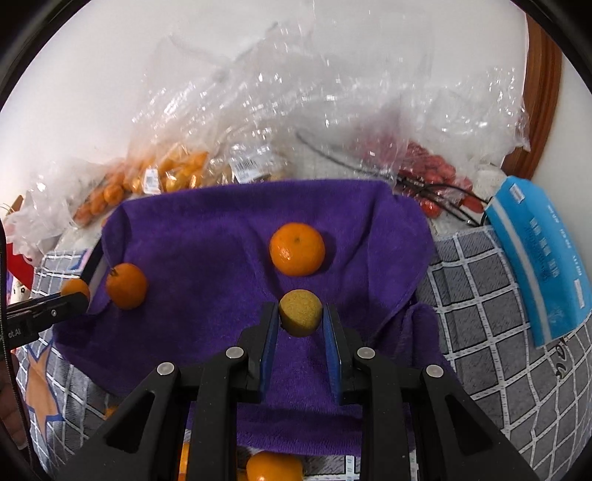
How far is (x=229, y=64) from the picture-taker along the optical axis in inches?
7.86

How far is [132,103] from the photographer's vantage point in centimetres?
24.7

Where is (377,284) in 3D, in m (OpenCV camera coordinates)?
(0.057, 0.024, 0.159)

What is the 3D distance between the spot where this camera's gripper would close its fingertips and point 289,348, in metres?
0.034

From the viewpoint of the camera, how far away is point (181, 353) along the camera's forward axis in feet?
0.485

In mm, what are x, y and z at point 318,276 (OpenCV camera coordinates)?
(14, 19, 177)

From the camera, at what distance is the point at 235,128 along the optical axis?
0.696ft

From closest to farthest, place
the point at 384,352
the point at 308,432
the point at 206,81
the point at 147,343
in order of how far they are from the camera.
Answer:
1. the point at 308,432
2. the point at 384,352
3. the point at 147,343
4. the point at 206,81

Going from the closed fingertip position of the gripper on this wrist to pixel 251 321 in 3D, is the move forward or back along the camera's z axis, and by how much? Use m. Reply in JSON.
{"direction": "forward", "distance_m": 0.031}

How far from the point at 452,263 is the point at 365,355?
5.95 inches

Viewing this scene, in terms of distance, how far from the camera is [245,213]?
0.720 feet

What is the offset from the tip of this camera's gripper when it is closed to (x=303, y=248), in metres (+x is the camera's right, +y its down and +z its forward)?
(0.001, -0.039, 0.034)

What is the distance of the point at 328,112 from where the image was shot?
16.8cm

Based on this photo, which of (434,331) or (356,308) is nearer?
(434,331)

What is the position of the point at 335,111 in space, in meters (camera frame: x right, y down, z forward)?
(0.029, -0.119, 0.165)

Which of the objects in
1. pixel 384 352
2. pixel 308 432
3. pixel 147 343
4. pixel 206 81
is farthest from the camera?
pixel 206 81

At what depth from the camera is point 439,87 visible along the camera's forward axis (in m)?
0.230

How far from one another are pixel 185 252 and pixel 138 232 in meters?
0.092

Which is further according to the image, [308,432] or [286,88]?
[286,88]

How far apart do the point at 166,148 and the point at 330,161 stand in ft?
0.736

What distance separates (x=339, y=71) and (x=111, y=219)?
11.80 inches

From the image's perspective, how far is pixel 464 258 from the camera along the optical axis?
0.560 ft

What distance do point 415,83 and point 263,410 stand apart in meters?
0.415

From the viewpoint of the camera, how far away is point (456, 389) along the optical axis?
0.165ft

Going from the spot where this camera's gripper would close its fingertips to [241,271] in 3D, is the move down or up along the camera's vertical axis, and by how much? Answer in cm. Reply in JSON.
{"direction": "up", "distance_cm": 2.0}

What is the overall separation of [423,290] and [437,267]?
0.028m
